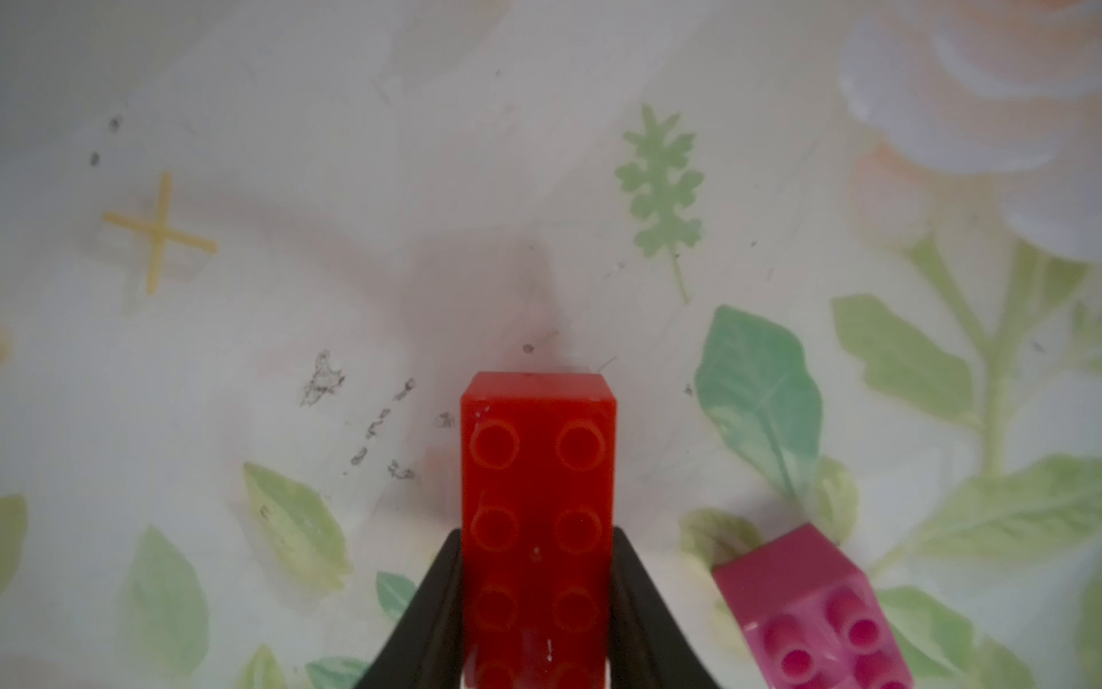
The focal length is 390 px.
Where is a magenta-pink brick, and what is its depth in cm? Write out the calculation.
Pixel: (798, 594)
Edge pixels: (755, 656), (875, 598)
Apparent size = √((875 − 755)² + (656 − 598)²) = 133 px
True size ≈ 3.1 cm
Distance = focal length × true size ÷ apparent size = 390 × 3.1 ÷ 133 = 9.1 cm
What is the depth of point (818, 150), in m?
0.100
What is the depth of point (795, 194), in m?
0.102
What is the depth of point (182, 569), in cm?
12.0
